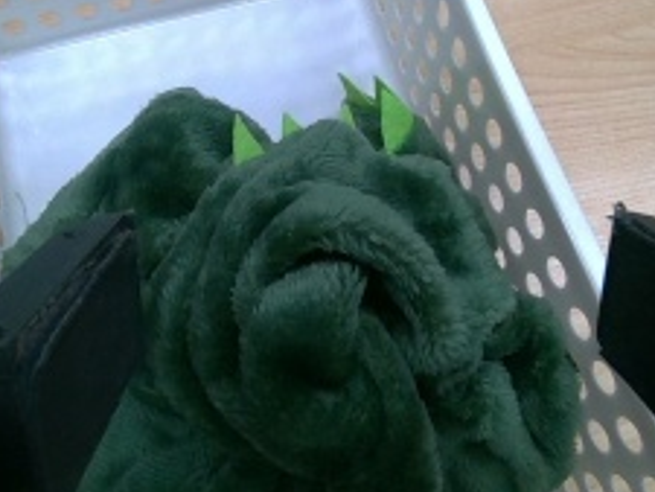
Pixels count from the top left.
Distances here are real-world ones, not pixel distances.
What distance is there between point (30, 362) and point (48, 179)? Answer in a sentence.
It's about 18.7 cm.
i need the depth for the white perforated basket at (505, 138)
Tell me briefly.
17.5 cm from the camera.
Need to know the nearer one: the green plush toy at (315, 344) or point (615, 100). Answer in a sentence.
The green plush toy at (315, 344) is the nearer one.
